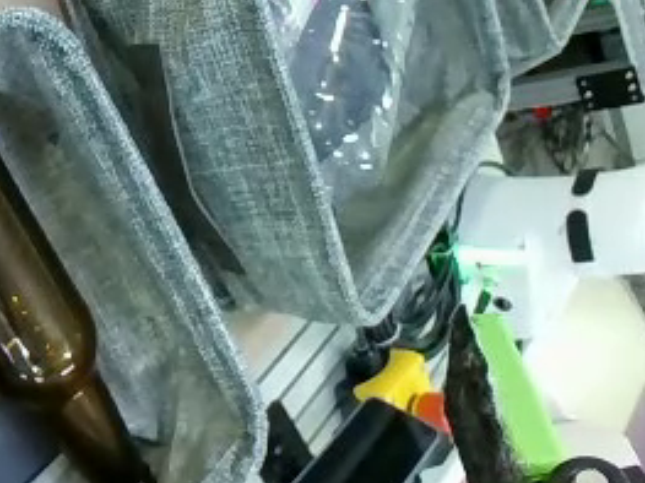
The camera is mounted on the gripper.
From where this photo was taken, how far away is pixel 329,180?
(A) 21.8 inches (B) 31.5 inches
A
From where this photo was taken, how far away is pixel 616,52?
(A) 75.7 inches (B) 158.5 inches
A
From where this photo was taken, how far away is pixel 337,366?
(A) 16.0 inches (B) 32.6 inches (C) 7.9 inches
B
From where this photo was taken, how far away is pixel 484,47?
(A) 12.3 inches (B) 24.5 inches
B
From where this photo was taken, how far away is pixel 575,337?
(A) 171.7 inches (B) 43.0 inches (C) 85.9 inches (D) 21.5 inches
B
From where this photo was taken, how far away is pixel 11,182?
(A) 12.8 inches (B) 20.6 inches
A
